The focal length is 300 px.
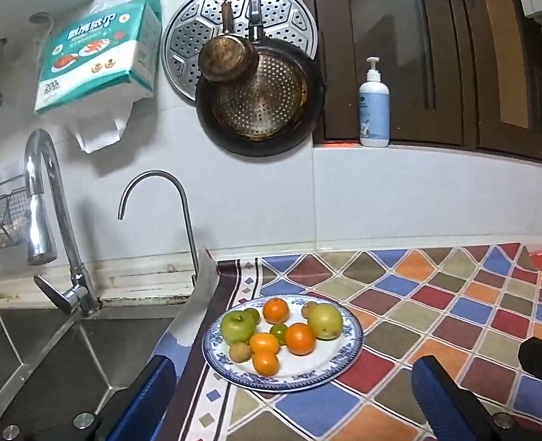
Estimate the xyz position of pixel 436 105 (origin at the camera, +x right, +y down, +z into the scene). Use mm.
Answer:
(368, -282, 584)

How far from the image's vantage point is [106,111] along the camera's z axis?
1.554 feet

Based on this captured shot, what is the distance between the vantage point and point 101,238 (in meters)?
0.614

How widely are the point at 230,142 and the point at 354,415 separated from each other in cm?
47.0

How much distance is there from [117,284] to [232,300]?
305 mm

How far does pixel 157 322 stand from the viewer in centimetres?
50.1

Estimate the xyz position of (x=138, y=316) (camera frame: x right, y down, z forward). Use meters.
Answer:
(-0.263, 0.176, 0.525)

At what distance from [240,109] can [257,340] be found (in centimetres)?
37.4

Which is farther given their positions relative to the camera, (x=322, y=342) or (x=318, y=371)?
(x=322, y=342)

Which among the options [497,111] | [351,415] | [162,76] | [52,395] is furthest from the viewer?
[497,111]

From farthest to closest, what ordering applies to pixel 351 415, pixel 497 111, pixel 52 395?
pixel 497 111
pixel 52 395
pixel 351 415

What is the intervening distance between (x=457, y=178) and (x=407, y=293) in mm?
285

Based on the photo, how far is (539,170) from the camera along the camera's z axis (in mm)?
532

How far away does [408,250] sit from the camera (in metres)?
0.568

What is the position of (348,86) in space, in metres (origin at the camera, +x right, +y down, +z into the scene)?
(0.157, -0.292, 0.585)

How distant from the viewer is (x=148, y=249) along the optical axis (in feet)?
2.027

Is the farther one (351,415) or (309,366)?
(309,366)

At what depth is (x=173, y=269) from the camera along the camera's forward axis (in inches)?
24.14

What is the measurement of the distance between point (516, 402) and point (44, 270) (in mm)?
1006

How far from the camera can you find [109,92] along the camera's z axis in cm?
43.0

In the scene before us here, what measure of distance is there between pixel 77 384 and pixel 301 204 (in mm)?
513

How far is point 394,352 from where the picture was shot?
1.114 feet
